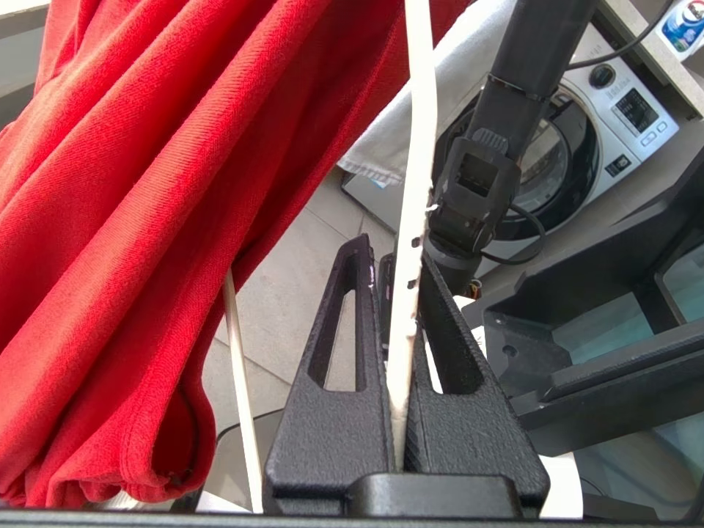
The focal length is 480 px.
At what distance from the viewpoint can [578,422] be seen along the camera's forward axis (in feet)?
0.736

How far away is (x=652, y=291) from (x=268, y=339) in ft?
2.951

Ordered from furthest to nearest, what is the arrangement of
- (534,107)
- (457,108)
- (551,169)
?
(551,169)
(457,108)
(534,107)

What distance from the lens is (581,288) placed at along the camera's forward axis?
0.280 m

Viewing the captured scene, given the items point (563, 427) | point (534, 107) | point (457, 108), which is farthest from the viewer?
point (457, 108)

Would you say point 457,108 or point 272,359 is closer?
point 457,108

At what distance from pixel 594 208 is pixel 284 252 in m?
0.926

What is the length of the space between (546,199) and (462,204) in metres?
0.982

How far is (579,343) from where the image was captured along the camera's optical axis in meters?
0.286

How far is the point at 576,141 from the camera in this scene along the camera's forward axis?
1.319 meters

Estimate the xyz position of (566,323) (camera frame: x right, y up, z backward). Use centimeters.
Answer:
(13.2, -3.7, -29.6)

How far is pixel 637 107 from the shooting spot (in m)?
1.246

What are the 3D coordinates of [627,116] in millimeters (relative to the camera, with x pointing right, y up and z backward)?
(716, 385, -1261)

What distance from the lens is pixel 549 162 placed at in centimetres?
136.5

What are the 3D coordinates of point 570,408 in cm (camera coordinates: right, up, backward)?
(9.9, -6.6, -21.8)

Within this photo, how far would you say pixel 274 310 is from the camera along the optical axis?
1.135 m

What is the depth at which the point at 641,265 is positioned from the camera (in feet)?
0.866

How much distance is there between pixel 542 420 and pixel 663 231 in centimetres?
11.7

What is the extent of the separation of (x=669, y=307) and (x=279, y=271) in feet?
3.410

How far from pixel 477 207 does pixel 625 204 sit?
107.0cm

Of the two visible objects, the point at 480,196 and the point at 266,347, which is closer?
the point at 480,196

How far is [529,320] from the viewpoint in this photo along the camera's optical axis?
0.298 meters

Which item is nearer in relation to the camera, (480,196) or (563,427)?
(563,427)
